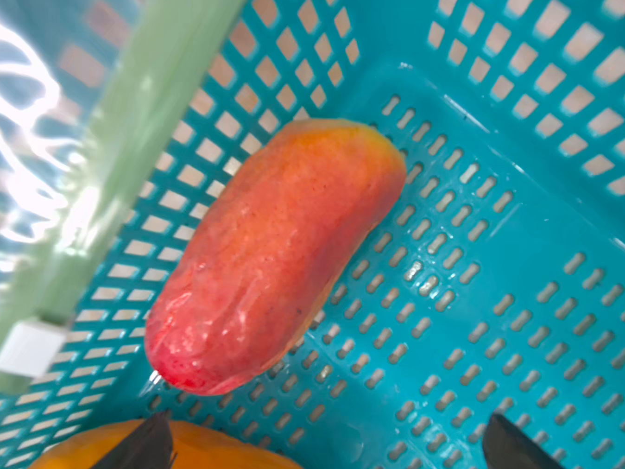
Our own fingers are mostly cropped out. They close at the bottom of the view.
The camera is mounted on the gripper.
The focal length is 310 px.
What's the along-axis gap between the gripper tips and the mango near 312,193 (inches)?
About 1.6 inches, forward only.
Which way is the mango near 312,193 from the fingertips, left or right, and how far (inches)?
From here, 0.3 inches left.
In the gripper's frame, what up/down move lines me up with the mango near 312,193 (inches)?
You'd move 2.4 inches up.
